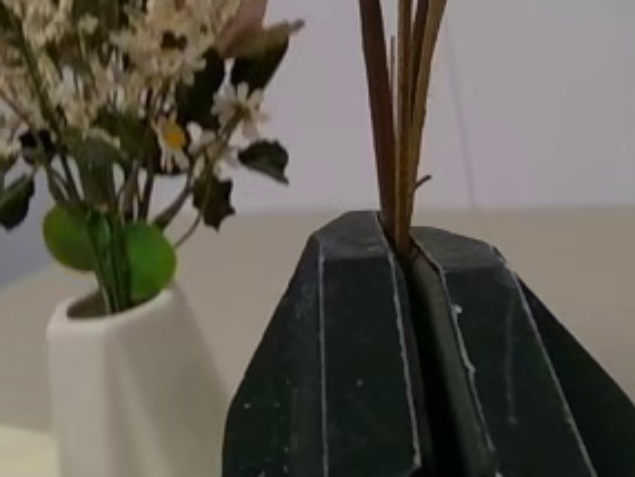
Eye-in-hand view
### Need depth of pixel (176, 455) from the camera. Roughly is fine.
28 centimetres from the camera.

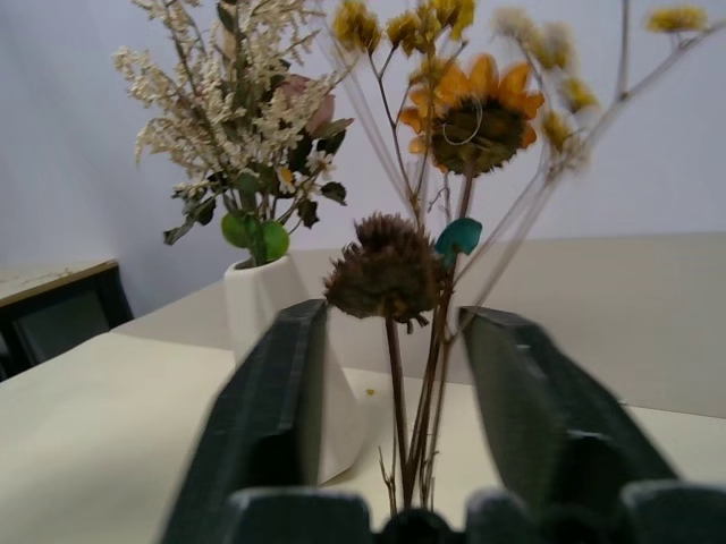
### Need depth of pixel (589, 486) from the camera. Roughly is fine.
6 centimetres from the camera.

